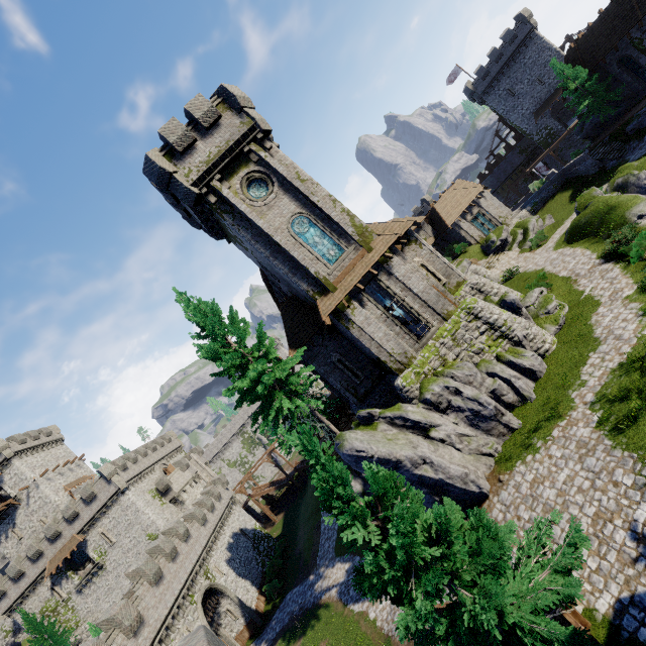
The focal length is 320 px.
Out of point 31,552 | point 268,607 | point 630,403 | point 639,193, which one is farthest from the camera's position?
point 31,552

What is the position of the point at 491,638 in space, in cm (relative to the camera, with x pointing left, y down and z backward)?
(-409, 767, -786)

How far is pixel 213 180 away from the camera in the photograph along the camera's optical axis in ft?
65.0

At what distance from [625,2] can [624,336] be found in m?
38.8

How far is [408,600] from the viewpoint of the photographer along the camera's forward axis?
7.34 m

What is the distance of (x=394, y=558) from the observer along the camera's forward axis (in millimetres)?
7223

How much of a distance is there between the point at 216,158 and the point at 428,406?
749 inches

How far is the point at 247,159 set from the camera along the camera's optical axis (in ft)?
66.7

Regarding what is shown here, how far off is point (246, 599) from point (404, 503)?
3389cm

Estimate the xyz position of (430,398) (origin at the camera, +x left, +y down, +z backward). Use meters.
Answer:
(-5.74, 4.01, -17.23)

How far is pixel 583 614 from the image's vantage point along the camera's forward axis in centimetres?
956

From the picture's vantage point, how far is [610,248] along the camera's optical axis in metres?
19.7

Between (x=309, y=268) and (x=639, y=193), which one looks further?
(x=639, y=193)

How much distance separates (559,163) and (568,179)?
20672 mm

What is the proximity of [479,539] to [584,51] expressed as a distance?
5149 cm

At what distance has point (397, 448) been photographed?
15.7 m

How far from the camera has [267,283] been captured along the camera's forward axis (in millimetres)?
25891

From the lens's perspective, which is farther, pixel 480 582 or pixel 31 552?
pixel 31 552

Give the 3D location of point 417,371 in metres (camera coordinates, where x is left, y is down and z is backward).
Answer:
(-5.48, 2.84, -18.77)

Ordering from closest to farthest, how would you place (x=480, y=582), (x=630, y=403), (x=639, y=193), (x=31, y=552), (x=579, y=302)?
(x=480, y=582) < (x=630, y=403) < (x=579, y=302) < (x=639, y=193) < (x=31, y=552)

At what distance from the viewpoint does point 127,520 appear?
42125 millimetres

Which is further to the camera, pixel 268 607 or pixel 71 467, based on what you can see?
pixel 71 467

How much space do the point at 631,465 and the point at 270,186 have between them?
21.2 m
